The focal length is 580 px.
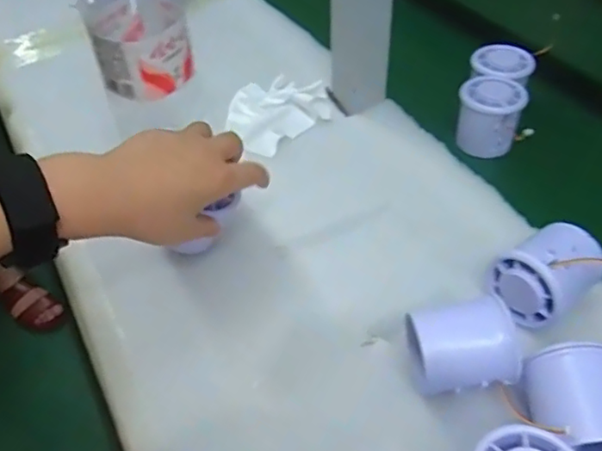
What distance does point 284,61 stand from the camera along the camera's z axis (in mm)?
675

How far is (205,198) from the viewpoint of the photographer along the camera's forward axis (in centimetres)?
35.6

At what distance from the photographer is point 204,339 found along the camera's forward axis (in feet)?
1.297

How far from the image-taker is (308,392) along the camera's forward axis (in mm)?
368

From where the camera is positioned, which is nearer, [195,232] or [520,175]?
[195,232]

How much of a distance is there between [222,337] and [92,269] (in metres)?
0.124

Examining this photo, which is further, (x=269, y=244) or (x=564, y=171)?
(x=564, y=171)

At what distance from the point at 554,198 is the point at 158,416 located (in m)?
0.863

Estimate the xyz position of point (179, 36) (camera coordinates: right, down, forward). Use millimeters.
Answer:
(-86, -134, 410)

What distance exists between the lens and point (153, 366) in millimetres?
384

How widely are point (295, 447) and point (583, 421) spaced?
15.9 centimetres

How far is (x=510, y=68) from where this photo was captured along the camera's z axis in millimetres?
545

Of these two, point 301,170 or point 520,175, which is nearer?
point 301,170

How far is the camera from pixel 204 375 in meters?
0.378

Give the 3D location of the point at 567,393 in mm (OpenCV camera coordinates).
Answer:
(145, 91, 314)

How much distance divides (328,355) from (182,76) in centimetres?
22.7

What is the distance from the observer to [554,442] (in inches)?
11.20

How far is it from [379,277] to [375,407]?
0.102 meters

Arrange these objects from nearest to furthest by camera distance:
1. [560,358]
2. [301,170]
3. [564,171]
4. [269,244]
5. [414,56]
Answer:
[560,358] → [269,244] → [301,170] → [414,56] → [564,171]

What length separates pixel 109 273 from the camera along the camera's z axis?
1.440ft

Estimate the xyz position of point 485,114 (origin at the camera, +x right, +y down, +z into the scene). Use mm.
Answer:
(162, -98, 509)

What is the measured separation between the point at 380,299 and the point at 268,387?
0.332ft

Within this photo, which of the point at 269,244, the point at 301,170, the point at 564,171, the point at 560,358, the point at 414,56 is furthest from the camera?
the point at 564,171
